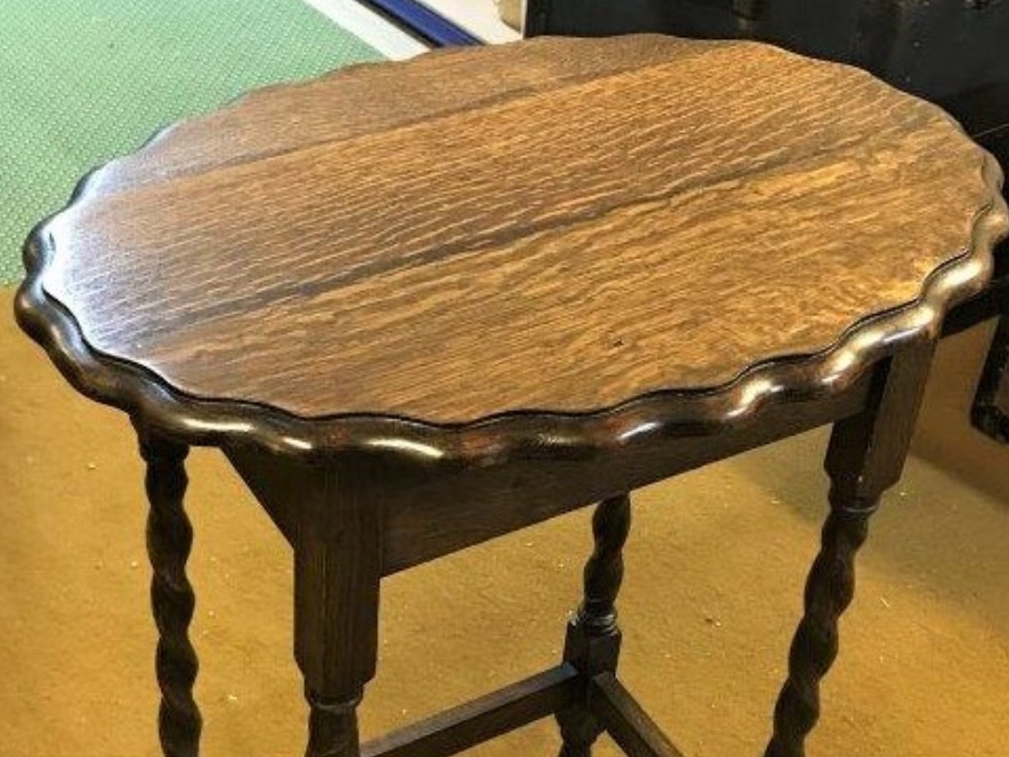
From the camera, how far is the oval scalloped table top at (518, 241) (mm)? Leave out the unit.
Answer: 1733
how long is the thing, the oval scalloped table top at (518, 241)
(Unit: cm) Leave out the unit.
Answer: 66.0
